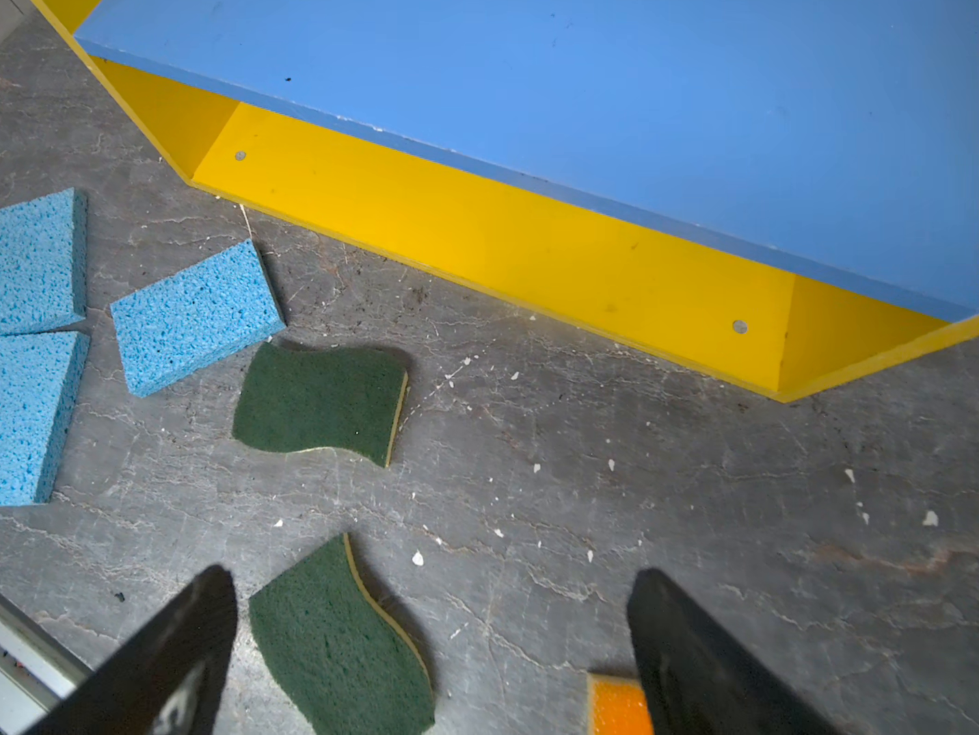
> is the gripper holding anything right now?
no, nothing
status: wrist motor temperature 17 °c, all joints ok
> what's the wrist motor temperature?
17 °c
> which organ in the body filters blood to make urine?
the kidneys
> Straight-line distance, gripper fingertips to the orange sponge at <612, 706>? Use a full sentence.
Measured from the fingertips, the orange sponge at <612, 706> is 237 mm away.
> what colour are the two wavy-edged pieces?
they're dark green on top.
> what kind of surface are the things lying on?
a worn, cracked grey surface
